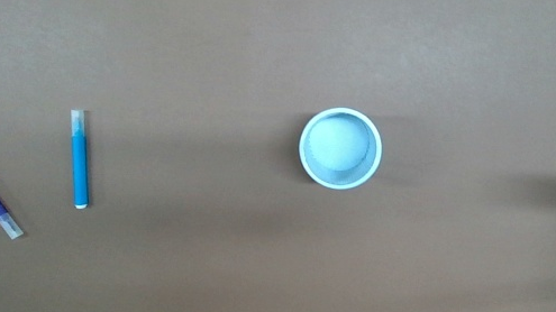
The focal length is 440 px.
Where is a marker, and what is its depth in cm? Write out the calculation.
Position in the image: (76, 113)
Edge pixels: (77, 110), (81, 207)
Size in pixels = √((81 - 77)² + (207 - 110)²) = 97 px
True size ≈ 12.9 cm
Distance = focal length · true size / size in pixels = 440 · 12.9 / 97 = 58.5 cm
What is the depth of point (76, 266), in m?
0.608
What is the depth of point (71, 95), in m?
0.561
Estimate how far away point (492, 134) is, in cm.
56.8
